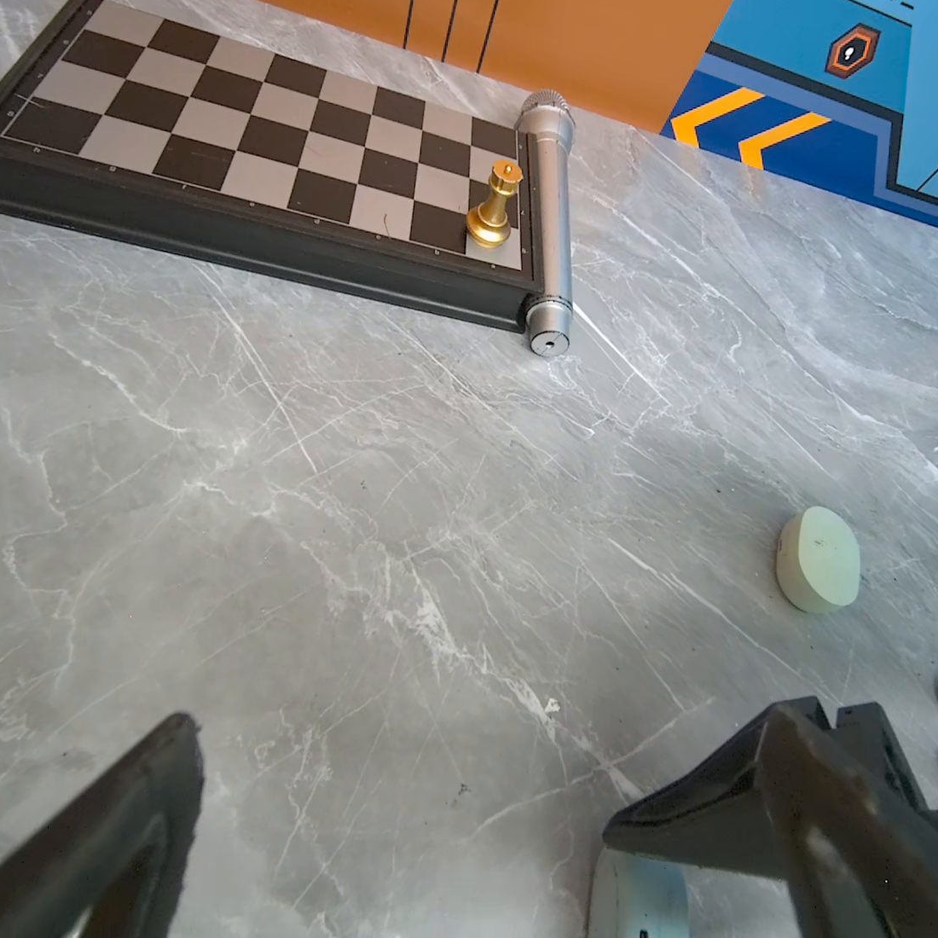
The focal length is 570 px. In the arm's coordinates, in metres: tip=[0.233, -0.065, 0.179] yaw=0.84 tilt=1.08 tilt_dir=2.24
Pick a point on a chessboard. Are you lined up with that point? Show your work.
Chessboard: at (153, 133)
Going straight down, the gripper lands at: (349, 794)
Error right in the image ≈ -0.150 m
Error up in the image ≈ 0.298 m
Image right, in the arm's axes = (cos(yaw), sin(yaw)) = (cos(0.84), sin(0.84)) = (0.667, 0.745)
Image up, in the arm's axes = (-sin(yaw), cos(yaw)) = (-0.745, 0.667)
Move = error right × image right + error up × image up = -0.150 × (0.667, 0.745) + 0.298 × (-0.745, 0.667) = (-0.322, 0.087) m
Goal = tip + move = (0.233, -0.065) + (-0.322, 0.087) = (-0.089, 0.022) m
Length of the move = √((-0.322)² + 0.087²) = 0.334 m
Lined up (within 0.02 m)? 0.334 ≥ 0.02, so no
